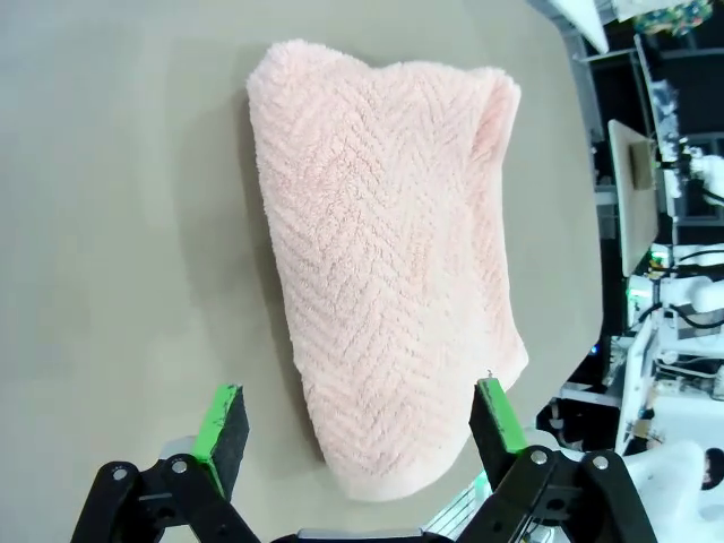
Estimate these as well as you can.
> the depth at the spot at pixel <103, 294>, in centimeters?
16.9 cm
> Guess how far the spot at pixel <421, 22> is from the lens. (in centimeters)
32.6 cm
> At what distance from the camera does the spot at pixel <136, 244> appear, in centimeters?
18.0 cm
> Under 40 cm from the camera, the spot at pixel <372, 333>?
yes
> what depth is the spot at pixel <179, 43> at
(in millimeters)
187 mm
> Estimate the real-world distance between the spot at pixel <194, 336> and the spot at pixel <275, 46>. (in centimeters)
15.3 cm
